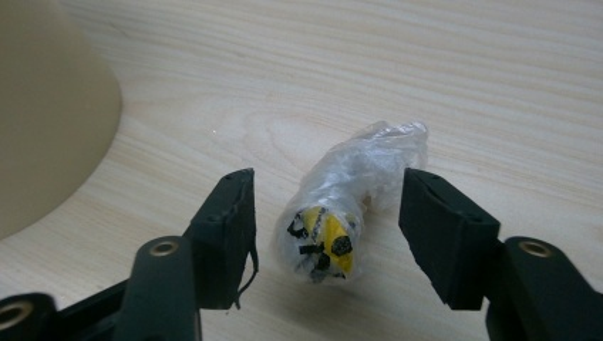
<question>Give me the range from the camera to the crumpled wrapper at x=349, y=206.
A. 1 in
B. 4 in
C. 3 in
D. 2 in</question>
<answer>B</answer>
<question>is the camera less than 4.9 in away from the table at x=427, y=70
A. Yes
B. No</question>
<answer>B</answer>
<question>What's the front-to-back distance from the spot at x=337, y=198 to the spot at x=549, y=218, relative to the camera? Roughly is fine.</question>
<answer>1 in.</answer>
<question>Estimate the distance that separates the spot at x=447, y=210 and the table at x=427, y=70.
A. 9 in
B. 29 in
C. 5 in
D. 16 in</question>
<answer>C</answer>
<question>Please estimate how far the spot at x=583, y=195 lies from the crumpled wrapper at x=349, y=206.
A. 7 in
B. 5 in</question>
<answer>B</answer>
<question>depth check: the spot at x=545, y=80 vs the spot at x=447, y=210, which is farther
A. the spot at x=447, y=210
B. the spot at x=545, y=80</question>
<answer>B</answer>
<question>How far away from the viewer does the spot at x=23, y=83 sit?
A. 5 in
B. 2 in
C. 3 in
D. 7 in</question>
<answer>A</answer>
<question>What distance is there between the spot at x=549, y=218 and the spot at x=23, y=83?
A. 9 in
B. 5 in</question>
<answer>A</answer>
